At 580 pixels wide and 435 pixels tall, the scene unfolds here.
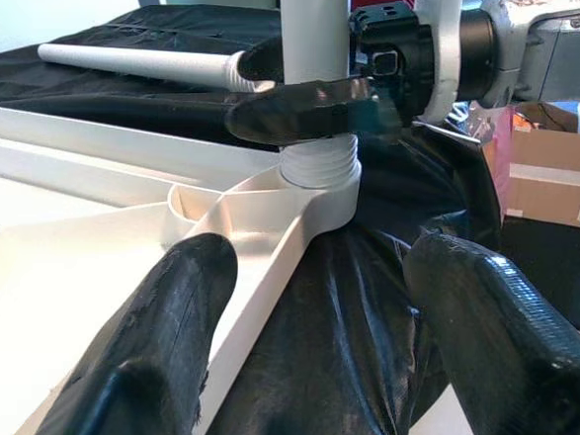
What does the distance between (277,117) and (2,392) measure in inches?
7.10

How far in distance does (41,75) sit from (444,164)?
51.4 centimetres

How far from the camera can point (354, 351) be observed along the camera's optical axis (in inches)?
7.56

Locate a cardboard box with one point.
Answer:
[546, 170]

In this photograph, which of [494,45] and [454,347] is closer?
[454,347]

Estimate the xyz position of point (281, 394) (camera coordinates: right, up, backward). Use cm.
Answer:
(-0.4, -7.8, -17.7)

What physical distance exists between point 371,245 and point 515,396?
181 mm

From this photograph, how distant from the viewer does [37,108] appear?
404mm

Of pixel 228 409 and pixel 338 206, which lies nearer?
pixel 228 409

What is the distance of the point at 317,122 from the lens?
0.621ft

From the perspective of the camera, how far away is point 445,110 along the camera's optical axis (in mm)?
207

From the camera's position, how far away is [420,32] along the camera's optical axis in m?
0.192

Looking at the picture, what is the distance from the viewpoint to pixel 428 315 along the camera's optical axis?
0.308ft

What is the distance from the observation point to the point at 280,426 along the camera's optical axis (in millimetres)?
167

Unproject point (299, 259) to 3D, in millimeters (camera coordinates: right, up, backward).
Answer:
(6, -24, -232)

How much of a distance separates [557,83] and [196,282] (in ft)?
0.703

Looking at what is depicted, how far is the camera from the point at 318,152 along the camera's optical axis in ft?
0.755
